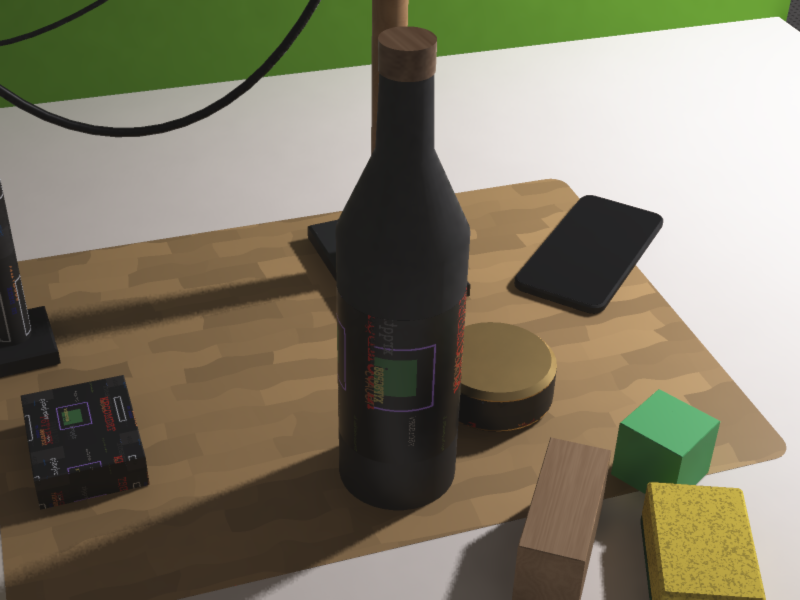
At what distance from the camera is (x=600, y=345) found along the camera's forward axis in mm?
896

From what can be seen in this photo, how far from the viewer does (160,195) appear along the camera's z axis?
3.465 ft

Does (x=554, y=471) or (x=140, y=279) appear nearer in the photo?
(x=554, y=471)

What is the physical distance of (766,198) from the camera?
1.072 metres

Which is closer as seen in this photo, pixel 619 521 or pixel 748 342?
pixel 619 521

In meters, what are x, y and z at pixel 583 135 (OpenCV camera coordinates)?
(0.177, -0.159, 1.160)

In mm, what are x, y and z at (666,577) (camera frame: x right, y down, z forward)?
(149, 155, 673)

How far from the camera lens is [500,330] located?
2.793ft

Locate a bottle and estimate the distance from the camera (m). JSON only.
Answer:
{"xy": [401, 295], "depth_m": 0.658}

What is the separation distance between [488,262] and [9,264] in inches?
14.75

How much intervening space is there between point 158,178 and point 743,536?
0.616 meters

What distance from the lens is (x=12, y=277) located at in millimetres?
831

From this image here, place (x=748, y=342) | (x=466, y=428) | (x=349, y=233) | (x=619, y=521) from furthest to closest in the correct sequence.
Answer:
(x=748, y=342) > (x=466, y=428) > (x=619, y=521) > (x=349, y=233)

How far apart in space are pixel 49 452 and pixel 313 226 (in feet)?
1.052

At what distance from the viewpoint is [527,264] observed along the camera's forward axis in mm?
966

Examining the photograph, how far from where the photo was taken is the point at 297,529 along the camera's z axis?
74.3 cm

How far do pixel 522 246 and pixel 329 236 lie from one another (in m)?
0.161

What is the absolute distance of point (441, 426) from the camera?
729 mm
